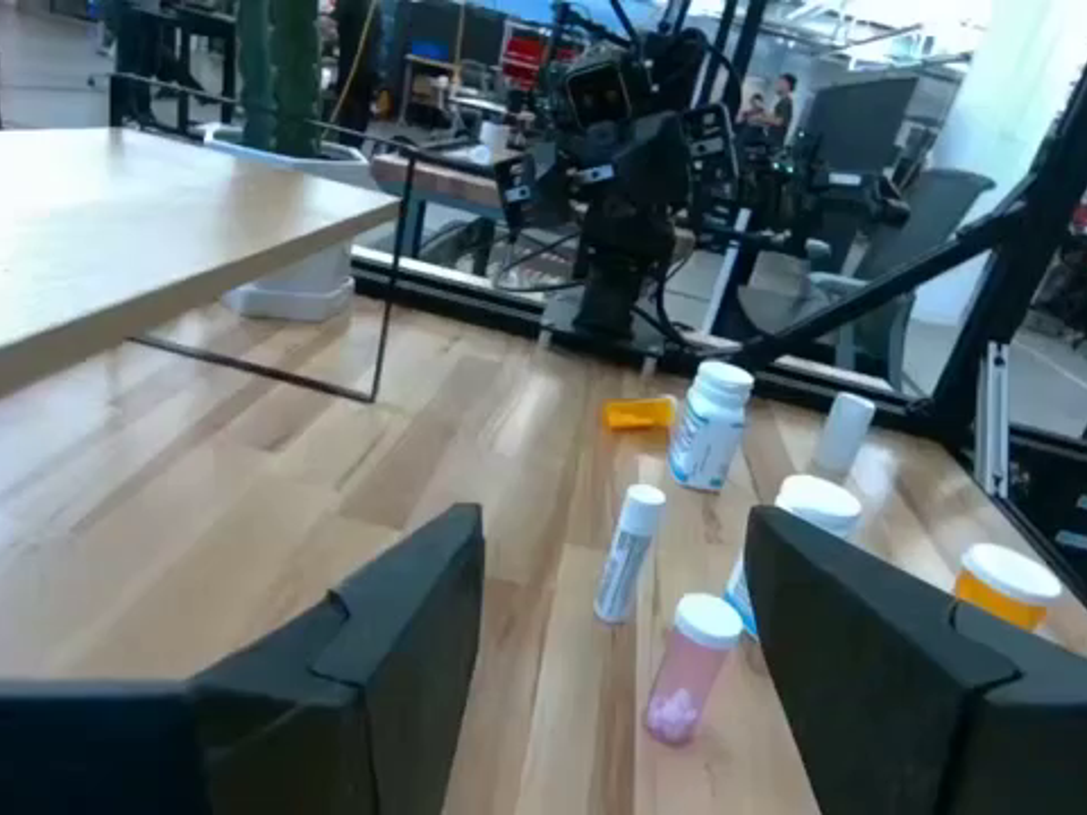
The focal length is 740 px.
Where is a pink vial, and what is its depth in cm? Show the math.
Location: (689, 664)
Edge pixels: (662, 661), (716, 677)
Size in pixels = sqrt((716 - 662)**2 + (677 - 661)**2) = 56 px
Physical size ~ 2.2 cm
Depth = focal length * physical size / size in pixels = 740 * 2.2 / 56 = 29.1 cm
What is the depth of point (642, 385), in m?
0.699
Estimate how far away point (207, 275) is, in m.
0.263
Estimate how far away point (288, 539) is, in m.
0.373
